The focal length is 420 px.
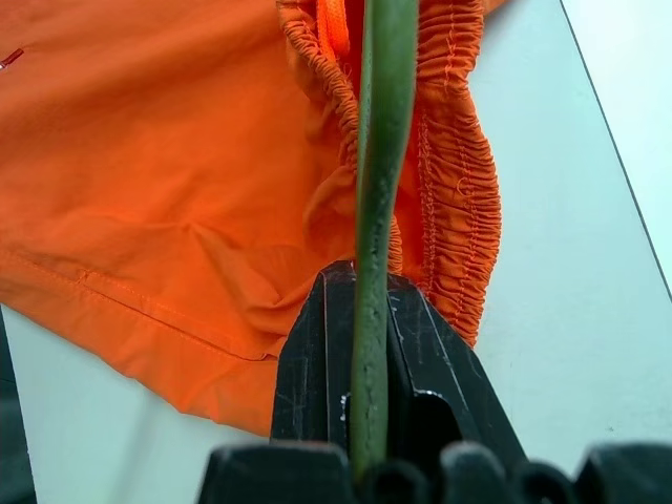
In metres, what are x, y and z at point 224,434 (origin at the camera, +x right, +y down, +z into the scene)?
(-0.052, 0.089, 0.201)

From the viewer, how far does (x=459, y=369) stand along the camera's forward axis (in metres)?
0.061

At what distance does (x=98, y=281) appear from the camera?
19.8 centimetres

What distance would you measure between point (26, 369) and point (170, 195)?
0.343 feet

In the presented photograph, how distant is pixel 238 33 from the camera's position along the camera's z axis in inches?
8.66

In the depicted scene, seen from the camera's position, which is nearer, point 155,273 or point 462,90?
point 462,90

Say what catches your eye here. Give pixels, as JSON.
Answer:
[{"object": "wire", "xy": [377, 158]}]

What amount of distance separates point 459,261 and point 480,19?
57 millimetres

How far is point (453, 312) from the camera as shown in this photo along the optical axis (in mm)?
106

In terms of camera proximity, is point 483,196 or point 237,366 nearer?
point 483,196

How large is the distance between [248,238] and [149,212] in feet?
0.162

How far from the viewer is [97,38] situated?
21.5 centimetres

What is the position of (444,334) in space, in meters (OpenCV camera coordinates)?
(0.018, 0.013, 0.066)

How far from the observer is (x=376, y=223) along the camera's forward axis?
6.8 centimetres

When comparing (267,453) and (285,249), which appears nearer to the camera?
(267,453)

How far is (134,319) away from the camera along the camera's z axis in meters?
0.196

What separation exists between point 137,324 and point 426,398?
0.174 meters

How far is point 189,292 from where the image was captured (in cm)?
20.3
